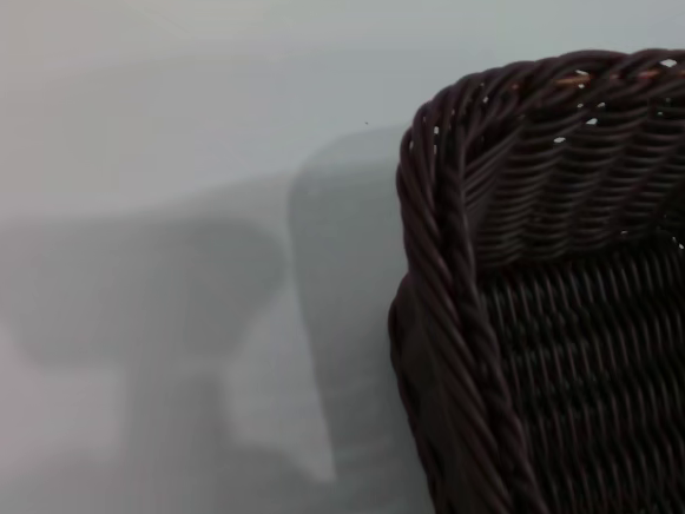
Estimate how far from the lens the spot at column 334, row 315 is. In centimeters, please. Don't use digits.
Twenty-eight centimetres
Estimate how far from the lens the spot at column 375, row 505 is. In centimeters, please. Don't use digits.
Twenty-six centimetres
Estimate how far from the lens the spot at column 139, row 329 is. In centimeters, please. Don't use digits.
Twenty-seven centimetres
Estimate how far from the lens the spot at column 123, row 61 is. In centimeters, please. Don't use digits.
Thirty-one centimetres
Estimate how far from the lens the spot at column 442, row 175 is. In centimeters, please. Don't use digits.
Nineteen centimetres
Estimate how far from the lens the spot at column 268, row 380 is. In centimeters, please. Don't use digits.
Twenty-seven centimetres
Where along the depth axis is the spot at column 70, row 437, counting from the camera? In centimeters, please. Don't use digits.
Twenty-five centimetres
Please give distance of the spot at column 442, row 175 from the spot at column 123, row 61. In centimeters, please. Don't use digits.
Eighteen centimetres
